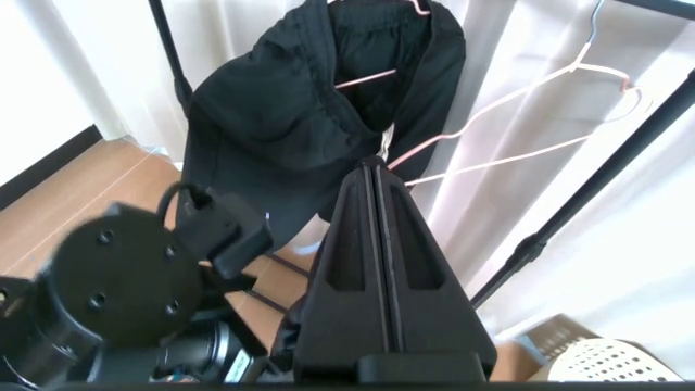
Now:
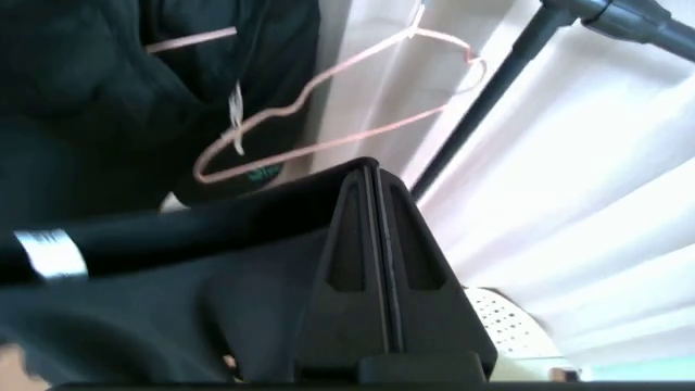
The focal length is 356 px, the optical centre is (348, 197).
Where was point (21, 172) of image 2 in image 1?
[230, 182]
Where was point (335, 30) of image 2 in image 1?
[478, 67]
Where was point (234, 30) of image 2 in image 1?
[393, 71]
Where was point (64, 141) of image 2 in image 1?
[264, 160]
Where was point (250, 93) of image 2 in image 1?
[397, 124]
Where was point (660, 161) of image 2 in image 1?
out of view
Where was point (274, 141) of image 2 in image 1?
[409, 167]
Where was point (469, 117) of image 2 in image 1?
[631, 144]
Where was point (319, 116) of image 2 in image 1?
[452, 146]
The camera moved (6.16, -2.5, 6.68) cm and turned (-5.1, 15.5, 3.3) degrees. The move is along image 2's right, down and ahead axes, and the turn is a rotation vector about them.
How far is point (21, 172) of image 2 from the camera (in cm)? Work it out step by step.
Match in image 1: (230, 182)
Lens distortion: too large to triangulate
Depth ≈ 41.5 cm
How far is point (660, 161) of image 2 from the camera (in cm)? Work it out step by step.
Match in image 1: out of view, so can't triangulate
Depth ≈ 58.4 cm
